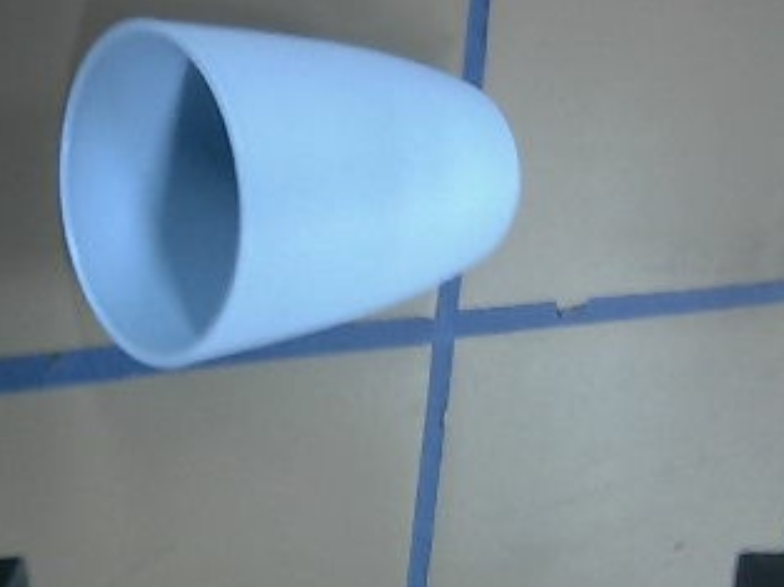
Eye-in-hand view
Is the pale blue-white cup's width bigger than 20 centimetres?
a) No
b) Yes
a)
how far away is the pale blue-white cup from the camera in this shot
a) 57.3 centimetres
b) 26.2 centimetres
c) 125.3 centimetres
d) 12.0 centimetres
b)
Please, the length of the pale blue-white cup?
a) 12.9 centimetres
b) 6.8 centimetres
a)
